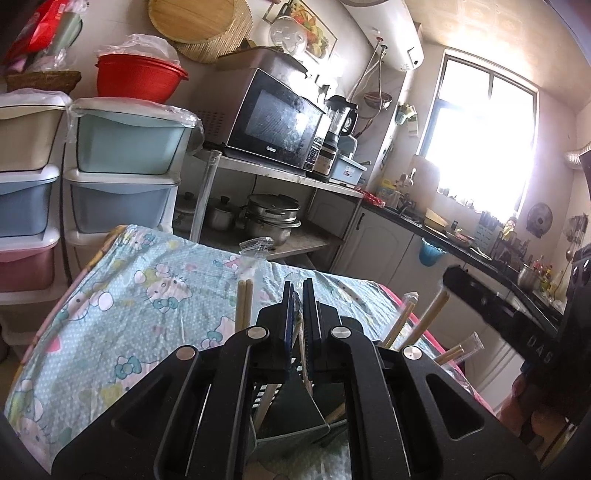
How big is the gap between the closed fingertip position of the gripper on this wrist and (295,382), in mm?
111

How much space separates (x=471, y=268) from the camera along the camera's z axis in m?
1.113

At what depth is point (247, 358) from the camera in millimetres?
64

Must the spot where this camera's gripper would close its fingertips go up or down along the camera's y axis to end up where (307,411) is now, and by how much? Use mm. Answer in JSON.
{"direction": "down", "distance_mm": 113}

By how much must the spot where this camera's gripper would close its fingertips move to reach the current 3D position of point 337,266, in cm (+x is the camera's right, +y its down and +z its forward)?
(31.1, 18.8, 152.0)

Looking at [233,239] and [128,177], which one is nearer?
[128,177]

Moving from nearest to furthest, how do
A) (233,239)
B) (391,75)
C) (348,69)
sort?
1. (233,239)
2. (348,69)
3. (391,75)

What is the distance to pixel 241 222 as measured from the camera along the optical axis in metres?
1.039

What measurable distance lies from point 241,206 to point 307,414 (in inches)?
40.84

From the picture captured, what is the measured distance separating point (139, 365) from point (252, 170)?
23.53 inches

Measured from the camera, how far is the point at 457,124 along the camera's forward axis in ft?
5.143

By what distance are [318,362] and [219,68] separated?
0.936 m

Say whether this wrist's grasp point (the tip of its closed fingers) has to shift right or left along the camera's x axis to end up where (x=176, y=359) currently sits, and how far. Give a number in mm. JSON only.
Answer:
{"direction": "left", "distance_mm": 39}

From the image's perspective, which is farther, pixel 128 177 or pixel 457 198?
pixel 457 198

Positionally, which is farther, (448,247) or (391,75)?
(391,75)

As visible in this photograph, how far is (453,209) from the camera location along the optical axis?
1.596 meters

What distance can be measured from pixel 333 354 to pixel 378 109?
6.247 ft

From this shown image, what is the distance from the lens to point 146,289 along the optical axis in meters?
0.322

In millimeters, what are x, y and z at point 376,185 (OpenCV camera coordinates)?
(725, -447, 1912)

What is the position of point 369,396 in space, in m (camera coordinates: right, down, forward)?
(0.019, 0.041, 0.046)

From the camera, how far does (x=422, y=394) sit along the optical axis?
0.144 ft

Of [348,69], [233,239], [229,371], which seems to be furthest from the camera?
[348,69]

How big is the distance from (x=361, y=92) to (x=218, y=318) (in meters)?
1.865

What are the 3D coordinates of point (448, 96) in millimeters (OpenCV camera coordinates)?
(1539, -1386, 1565)

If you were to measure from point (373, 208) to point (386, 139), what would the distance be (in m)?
0.687

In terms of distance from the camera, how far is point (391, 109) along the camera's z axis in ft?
5.100

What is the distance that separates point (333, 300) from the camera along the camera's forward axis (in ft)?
1.712
